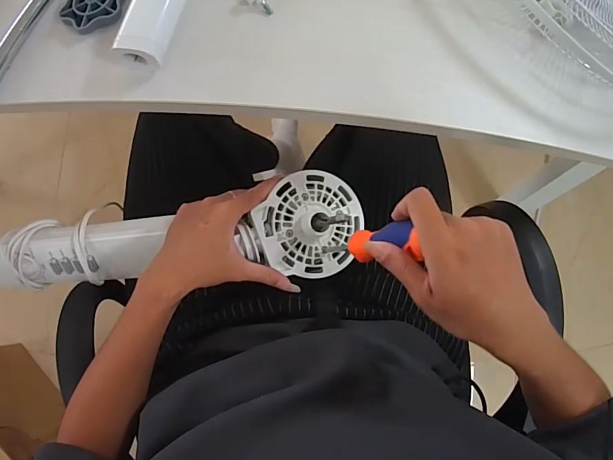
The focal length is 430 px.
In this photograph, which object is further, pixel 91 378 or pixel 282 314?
pixel 282 314

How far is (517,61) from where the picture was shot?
1.390ft

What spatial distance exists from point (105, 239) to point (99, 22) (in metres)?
0.24

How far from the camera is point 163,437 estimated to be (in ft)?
1.09

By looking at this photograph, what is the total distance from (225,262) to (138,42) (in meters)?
0.22

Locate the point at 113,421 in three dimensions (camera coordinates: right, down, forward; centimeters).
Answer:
(-19.1, 19.2, 36.0)

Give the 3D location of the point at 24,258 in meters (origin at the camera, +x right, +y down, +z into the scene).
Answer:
(-0.347, 0.036, 0.438)

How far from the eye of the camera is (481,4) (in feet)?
1.42

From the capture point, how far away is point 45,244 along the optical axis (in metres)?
0.44

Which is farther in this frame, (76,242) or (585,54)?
(76,242)

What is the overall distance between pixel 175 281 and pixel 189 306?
105mm

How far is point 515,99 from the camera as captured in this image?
0.42 metres

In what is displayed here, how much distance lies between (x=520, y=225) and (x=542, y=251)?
0.152 feet

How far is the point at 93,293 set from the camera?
0.47m

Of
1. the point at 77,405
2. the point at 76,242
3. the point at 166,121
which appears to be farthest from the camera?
the point at 166,121

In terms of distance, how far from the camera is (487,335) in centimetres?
26.9

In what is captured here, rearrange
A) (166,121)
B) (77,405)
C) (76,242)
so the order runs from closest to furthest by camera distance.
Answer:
1. (77,405)
2. (76,242)
3. (166,121)

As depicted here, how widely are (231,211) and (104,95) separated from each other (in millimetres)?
172

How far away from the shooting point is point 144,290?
0.38 metres

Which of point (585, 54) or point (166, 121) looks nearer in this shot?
point (585, 54)

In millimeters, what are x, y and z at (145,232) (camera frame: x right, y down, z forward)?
(-176, 3, 439)

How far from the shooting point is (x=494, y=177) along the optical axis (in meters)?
1.31

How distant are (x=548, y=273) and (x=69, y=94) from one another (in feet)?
1.93
